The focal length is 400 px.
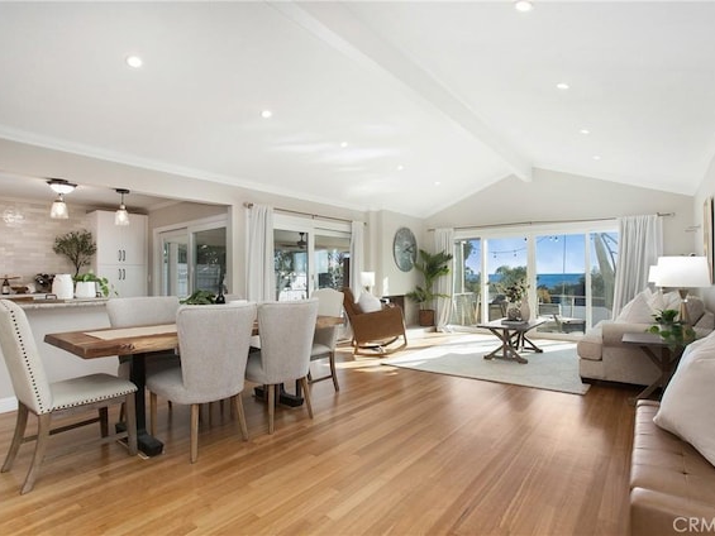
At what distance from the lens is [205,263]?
20.6 feet

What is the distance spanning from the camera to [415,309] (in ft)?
28.8

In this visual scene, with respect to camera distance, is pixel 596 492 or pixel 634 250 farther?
pixel 634 250

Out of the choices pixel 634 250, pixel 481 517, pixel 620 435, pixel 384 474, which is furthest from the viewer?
pixel 634 250

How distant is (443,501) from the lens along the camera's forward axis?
2117 mm

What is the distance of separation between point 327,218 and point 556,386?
14.1 feet

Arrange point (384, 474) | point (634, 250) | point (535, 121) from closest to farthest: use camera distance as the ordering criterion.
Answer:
point (384, 474), point (535, 121), point (634, 250)

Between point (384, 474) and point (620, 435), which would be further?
point (620, 435)

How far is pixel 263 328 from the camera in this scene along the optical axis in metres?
3.00

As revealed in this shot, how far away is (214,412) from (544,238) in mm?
6484

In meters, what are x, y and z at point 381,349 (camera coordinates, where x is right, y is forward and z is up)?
(0.37, 6.25, -1.26)

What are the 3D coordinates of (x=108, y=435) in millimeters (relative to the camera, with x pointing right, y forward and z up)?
(-1794, 2912, -1207)

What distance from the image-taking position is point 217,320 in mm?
2627

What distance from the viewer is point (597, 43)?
2.76 meters

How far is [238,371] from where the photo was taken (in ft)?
9.30

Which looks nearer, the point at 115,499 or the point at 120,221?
the point at 115,499

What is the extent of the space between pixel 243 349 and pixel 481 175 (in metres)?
6.17

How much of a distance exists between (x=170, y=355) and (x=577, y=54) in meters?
4.05

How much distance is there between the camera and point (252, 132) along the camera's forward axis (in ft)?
14.6

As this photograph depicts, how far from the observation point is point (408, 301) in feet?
28.1

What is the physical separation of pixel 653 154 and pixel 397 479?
508 cm

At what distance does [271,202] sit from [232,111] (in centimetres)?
204

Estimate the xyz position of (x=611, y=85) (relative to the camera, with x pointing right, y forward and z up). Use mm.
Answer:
(2118, 3354, 1522)
